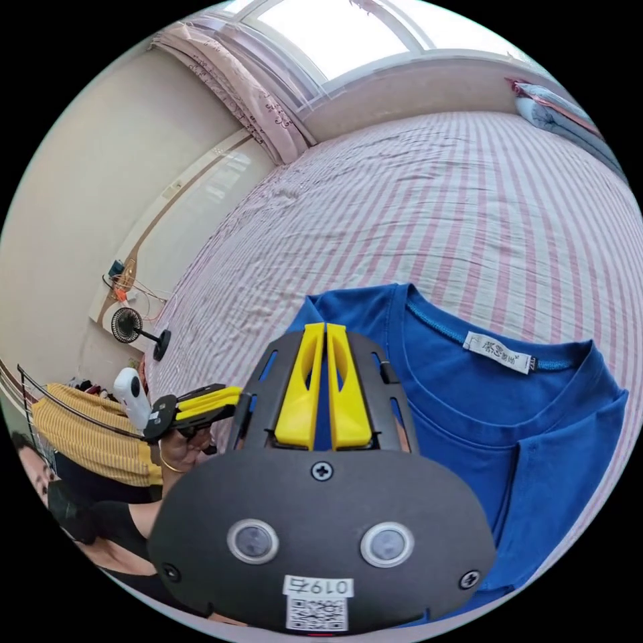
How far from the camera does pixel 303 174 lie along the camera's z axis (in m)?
0.939

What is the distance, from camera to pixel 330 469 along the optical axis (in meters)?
0.045

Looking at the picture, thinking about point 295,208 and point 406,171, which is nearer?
point 406,171

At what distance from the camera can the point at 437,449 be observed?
0.153 metres

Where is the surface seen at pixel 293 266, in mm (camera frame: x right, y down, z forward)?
(-78, -164, 485)

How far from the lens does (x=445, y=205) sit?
0.283 m

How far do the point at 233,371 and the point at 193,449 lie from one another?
8.27 inches

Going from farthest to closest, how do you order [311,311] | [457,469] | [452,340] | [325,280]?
1. [325,280]
2. [311,311]
3. [452,340]
4. [457,469]

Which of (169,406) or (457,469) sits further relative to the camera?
(169,406)

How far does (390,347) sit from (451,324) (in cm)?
8.4

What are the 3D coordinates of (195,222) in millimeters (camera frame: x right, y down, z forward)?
(-1098, -914, 1263)

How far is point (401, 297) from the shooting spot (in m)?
0.249

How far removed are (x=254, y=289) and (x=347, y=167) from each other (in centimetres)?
66.7

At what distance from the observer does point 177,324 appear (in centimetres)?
91.5

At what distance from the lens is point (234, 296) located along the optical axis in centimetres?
60.0

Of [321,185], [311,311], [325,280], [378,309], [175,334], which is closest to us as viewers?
[378,309]

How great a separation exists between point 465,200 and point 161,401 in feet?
2.534

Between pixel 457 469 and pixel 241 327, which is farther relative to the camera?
pixel 241 327

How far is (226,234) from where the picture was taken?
3.785ft

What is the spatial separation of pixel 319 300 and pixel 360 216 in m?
0.267

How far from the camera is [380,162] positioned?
51.8 centimetres

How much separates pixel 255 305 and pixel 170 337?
845 mm

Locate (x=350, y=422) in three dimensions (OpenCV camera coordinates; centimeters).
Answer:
(1.1, 3.5, 6.4)
